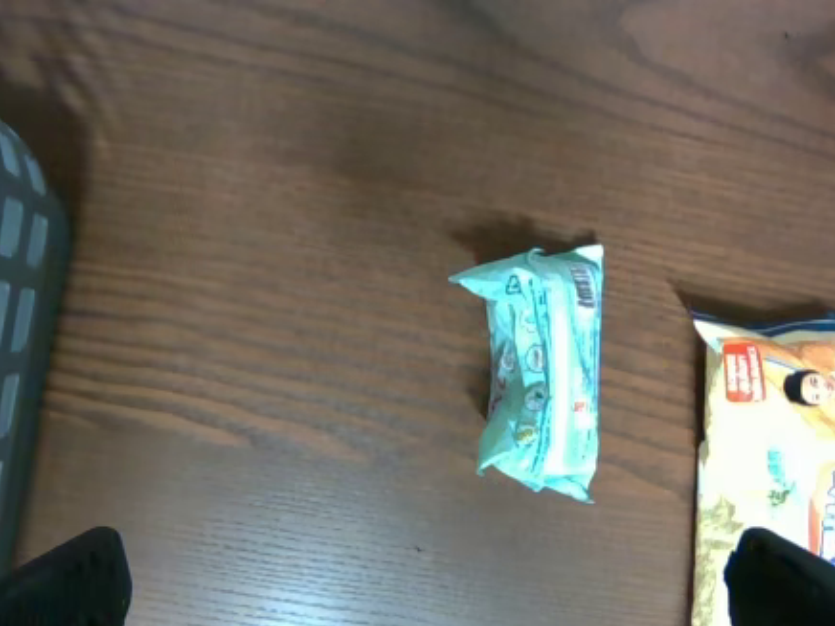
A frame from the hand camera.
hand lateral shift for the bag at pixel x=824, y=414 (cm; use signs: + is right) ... +18.9
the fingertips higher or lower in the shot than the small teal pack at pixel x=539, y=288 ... lower
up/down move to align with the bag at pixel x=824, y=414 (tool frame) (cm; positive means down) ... +8.5
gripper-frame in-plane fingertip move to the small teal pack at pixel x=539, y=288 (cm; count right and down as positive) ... [+5.3, +2.8]
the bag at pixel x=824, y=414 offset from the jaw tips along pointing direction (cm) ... 17.6
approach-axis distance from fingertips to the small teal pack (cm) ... 19.3
